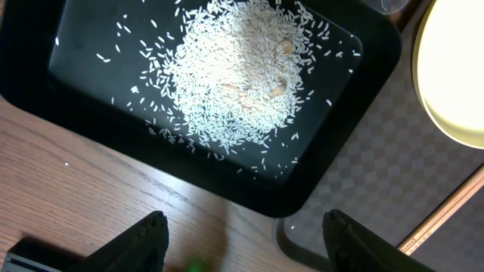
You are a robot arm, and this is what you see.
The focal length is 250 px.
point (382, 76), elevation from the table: 3 centimeters.
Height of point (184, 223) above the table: 0 centimeters.
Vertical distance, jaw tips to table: 15 centimeters.
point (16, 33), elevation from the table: 3 centimeters.
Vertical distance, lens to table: 23 centimeters.
